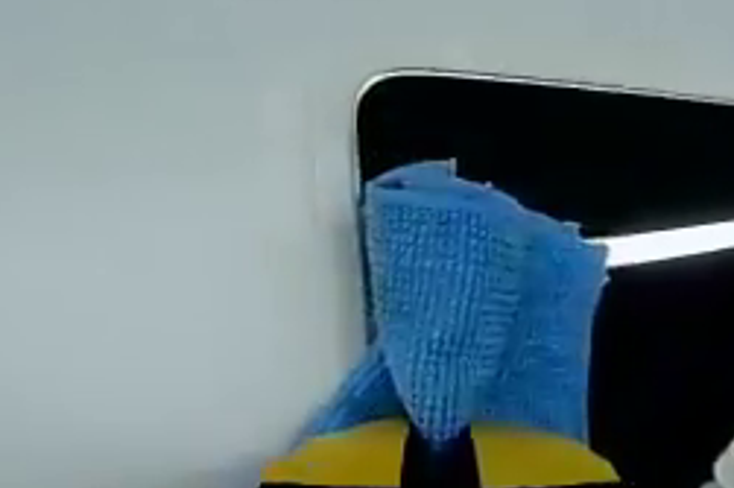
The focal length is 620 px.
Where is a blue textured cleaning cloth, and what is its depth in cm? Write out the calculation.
Position in the image: (481, 284)
Edges: (448, 440), (476, 184)
Apparent span = √((476 − 448)² + (440 − 184)²) = 258 px
Physical span ≈ 5.5 cm
Depth = focal length × physical span / apparent span = 620 × 5.5 / 258 = 13.2 cm
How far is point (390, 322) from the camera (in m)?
0.126
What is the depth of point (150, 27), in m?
0.154
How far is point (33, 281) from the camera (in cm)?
12.1
